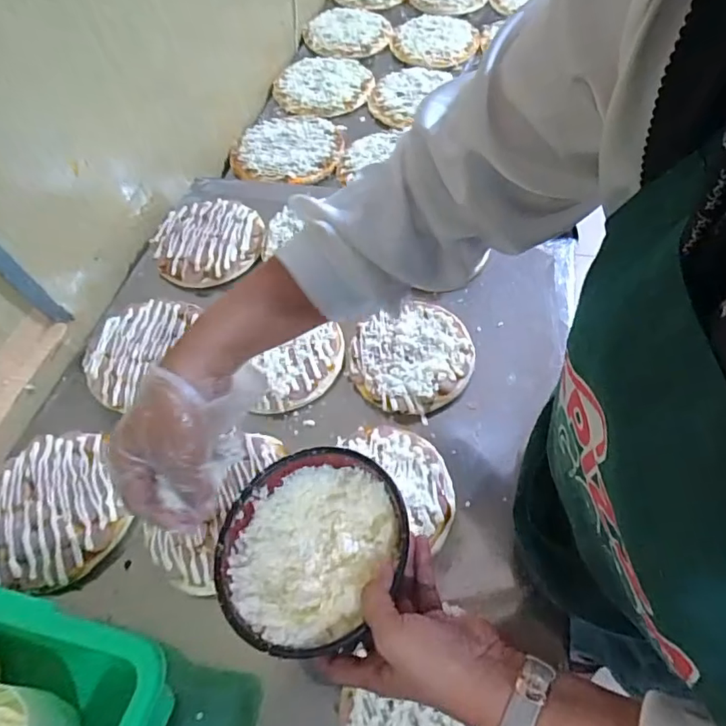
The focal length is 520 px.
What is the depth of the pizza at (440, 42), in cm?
126.0
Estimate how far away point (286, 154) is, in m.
0.992
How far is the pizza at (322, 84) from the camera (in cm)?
112.7
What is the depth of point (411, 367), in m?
0.626
